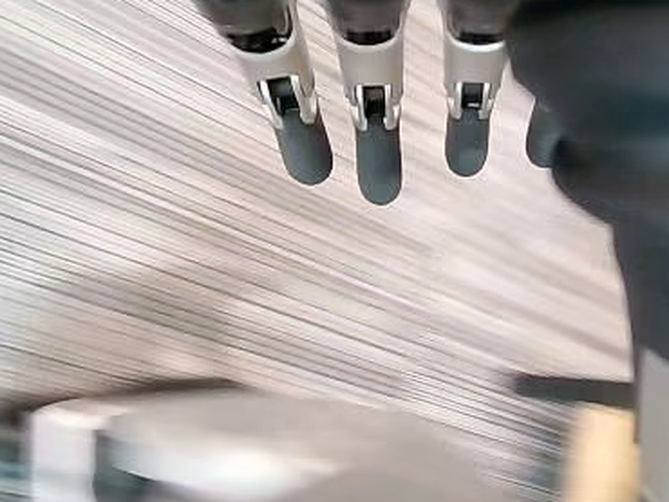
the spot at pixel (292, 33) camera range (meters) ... 0.13
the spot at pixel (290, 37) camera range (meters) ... 0.13
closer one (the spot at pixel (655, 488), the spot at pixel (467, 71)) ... spot at pixel (655, 488)
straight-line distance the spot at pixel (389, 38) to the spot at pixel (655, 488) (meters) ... 0.11
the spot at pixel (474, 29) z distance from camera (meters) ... 0.12
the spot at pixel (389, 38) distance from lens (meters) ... 0.13
